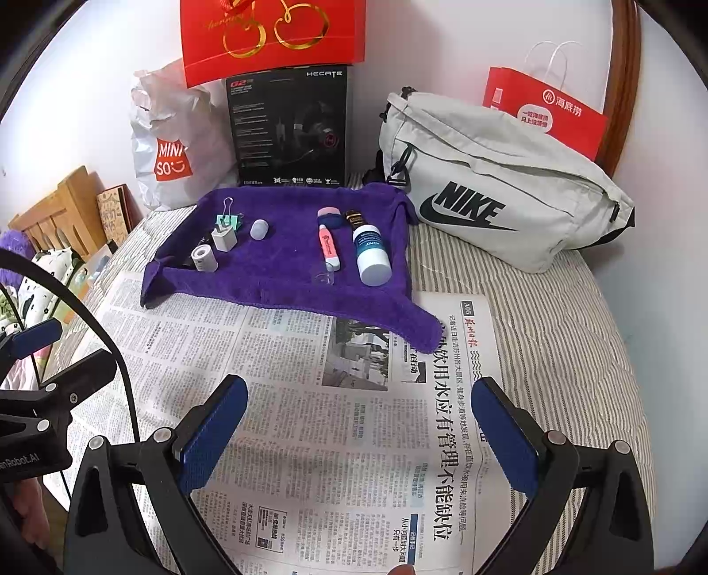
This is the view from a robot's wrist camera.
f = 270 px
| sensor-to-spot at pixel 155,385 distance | 21.7cm |
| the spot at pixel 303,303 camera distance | 28.1cm |
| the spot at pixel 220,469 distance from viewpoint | 17.6cm |
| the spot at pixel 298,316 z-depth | 28.7cm |
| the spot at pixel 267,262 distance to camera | 33.5cm |
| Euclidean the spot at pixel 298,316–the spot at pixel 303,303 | 1.7cm |
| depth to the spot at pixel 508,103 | 30.4cm |
